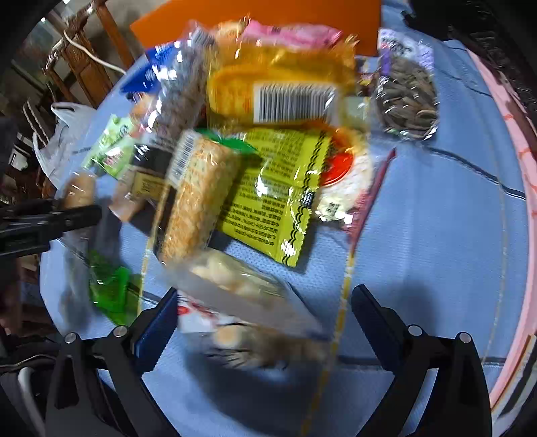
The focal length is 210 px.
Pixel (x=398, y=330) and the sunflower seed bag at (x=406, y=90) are 15.9 cm apart.
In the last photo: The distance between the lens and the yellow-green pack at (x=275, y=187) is 10.7 cm.
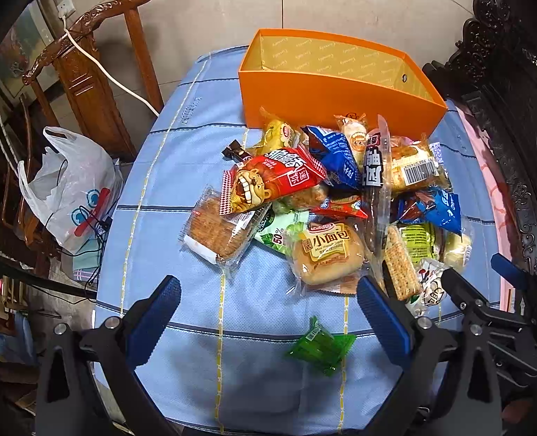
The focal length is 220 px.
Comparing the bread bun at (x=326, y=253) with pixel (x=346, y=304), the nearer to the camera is the bread bun at (x=326, y=253).
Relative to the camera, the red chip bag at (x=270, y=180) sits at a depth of 20.9 cm.
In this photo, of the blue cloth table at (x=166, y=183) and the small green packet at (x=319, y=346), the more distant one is the blue cloth table.
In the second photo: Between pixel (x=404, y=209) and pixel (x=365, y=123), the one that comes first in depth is pixel (x=404, y=209).
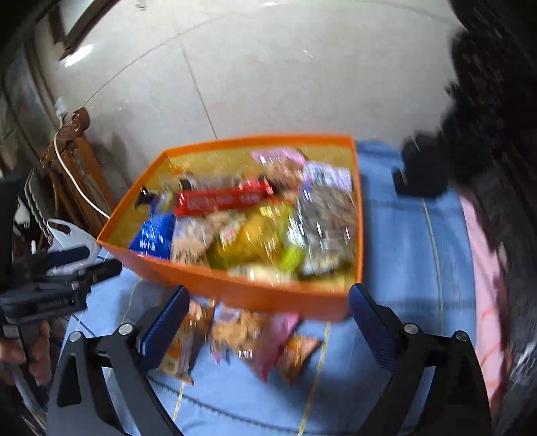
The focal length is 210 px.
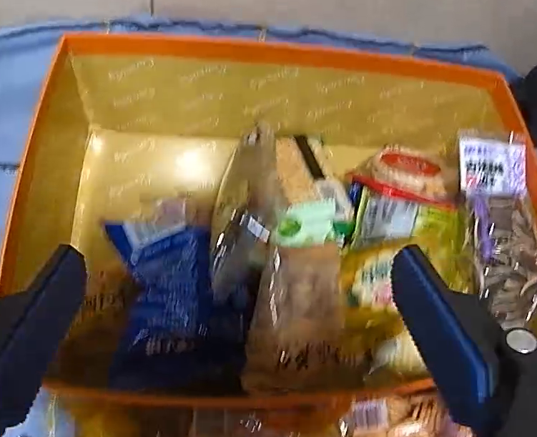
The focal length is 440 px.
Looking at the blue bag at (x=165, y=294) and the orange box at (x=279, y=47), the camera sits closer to the blue bag.
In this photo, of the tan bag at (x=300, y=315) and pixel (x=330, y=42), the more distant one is pixel (x=330, y=42).
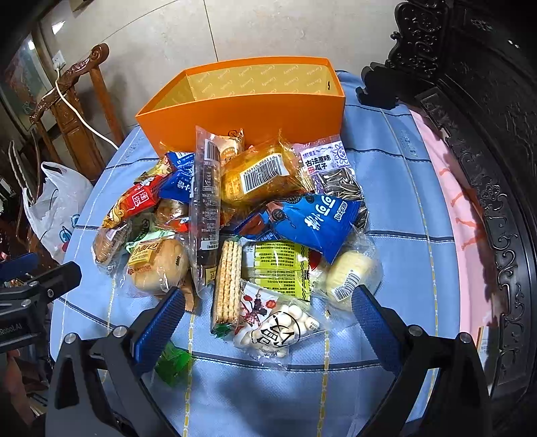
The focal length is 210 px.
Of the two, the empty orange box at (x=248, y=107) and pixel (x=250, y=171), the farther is the empty orange box at (x=248, y=107).
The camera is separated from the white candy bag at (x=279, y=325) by 15.8 cm.
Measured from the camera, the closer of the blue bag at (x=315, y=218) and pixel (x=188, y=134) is the blue bag at (x=315, y=218).
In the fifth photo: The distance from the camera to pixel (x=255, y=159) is 19.9 cm.
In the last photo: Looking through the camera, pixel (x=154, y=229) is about 26.2 cm away.
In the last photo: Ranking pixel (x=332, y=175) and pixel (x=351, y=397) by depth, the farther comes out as pixel (x=332, y=175).
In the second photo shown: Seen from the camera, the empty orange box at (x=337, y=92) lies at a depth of 24.8 cm.
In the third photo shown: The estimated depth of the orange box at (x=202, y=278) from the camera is 16.5 cm.
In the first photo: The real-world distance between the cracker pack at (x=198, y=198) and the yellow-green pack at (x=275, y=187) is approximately 4.0 cm.
